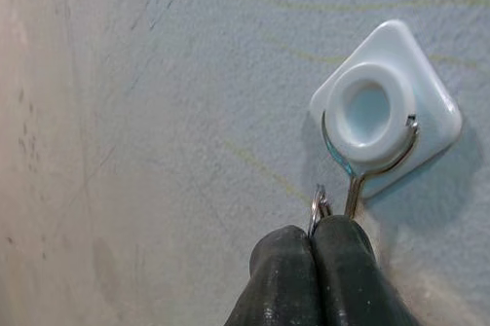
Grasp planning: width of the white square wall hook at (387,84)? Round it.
3 cm

